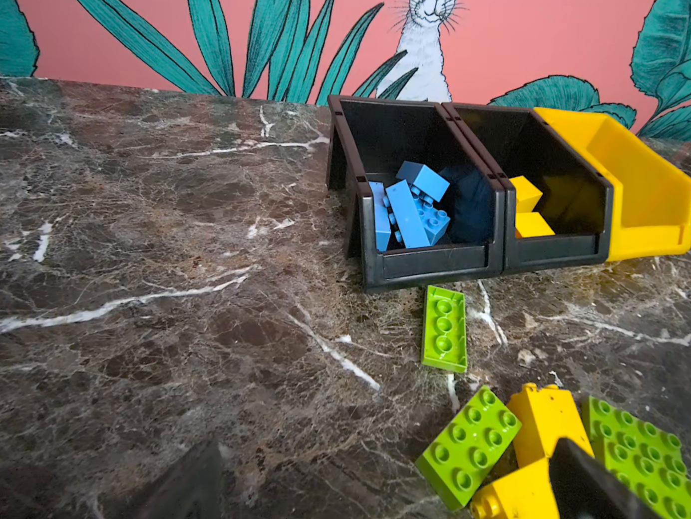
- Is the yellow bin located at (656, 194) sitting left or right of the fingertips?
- right
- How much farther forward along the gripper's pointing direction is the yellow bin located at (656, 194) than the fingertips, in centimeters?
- 30.4 centimeters
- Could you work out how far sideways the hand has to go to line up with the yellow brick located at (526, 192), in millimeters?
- 159 millimeters to the right
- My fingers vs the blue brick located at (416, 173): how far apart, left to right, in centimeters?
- 3.6 centimeters to the right
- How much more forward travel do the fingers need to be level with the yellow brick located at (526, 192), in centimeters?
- 29.0 centimeters
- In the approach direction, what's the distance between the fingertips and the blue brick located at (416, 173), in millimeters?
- 252 millimeters
